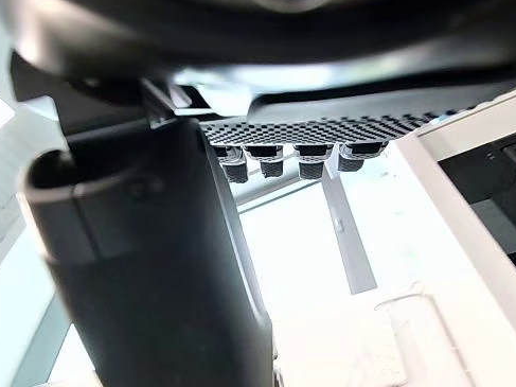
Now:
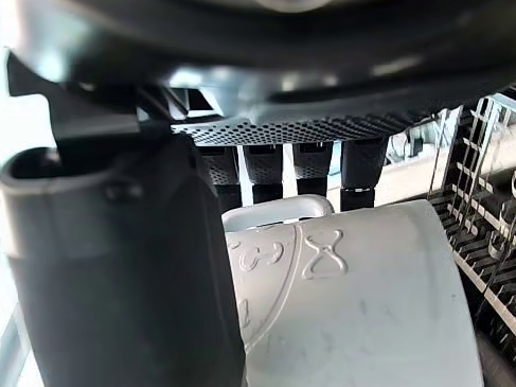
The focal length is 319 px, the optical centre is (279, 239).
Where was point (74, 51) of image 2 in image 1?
moved
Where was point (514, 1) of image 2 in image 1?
on the gripper
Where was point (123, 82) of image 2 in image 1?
on the gripper
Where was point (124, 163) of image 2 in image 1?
on the gripper
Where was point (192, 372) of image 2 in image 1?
on the gripper
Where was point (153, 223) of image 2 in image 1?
on the gripper
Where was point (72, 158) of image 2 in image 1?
on the gripper
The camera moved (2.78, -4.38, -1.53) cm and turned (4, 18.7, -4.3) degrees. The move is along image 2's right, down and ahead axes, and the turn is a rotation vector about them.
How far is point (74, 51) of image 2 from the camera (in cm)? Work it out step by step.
Same point in image 1: it moved, so can't triangulate
Estimated depth ≈ 4.2 cm
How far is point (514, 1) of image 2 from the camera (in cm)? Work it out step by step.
Same point in image 1: it moves with the camera, so can't triangulate
Estimated depth ≈ 4.0 cm
